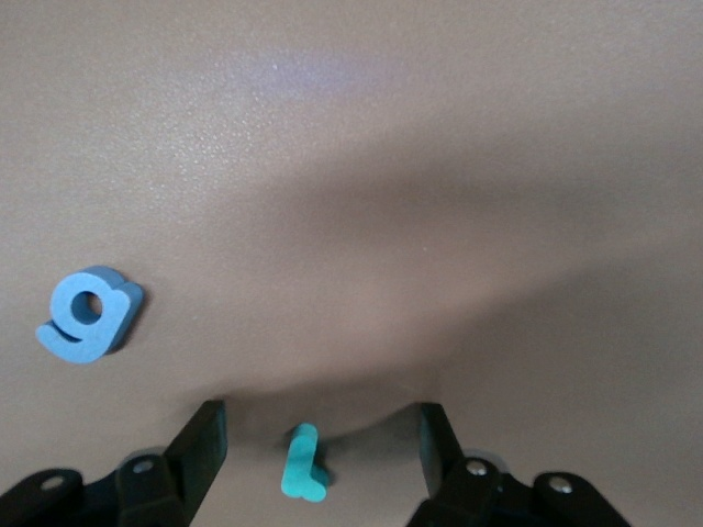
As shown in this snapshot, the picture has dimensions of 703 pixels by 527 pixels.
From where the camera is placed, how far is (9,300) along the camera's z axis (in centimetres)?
14.4

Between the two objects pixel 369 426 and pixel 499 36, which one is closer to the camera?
pixel 499 36

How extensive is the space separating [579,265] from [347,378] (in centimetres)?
8.6

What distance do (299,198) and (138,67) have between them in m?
0.062

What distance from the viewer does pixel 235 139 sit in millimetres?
132

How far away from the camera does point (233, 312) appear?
144 mm

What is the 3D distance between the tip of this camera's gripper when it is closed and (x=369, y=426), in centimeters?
2.0

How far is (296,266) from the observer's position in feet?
0.460

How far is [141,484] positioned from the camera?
0.104 metres

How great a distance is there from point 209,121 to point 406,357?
100 millimetres

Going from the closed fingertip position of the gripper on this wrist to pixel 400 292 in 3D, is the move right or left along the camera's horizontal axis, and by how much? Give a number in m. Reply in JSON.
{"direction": "right", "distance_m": 0.026}

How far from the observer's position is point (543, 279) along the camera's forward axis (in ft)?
0.458

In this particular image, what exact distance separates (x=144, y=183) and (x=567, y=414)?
6.46 inches

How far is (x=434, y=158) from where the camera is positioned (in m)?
0.132

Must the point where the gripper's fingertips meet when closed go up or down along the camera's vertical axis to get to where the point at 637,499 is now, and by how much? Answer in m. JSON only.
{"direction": "down", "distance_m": 0.027}

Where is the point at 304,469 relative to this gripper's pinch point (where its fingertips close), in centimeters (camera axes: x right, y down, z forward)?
(-0.6, 1.1, -1.6)

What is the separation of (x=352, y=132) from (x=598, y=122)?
0.075m

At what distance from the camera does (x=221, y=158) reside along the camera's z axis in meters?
0.133

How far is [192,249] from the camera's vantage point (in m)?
0.139

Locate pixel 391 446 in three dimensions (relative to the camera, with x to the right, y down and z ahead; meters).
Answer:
(0.014, 0.066, 0.154)

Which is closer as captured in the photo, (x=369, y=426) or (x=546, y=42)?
(x=546, y=42)

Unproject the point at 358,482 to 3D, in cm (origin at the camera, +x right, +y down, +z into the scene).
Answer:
(0.2, 8.1, 15.7)

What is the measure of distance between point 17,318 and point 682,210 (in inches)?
8.83

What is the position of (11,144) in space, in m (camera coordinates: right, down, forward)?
(-0.108, -0.038, 0.133)
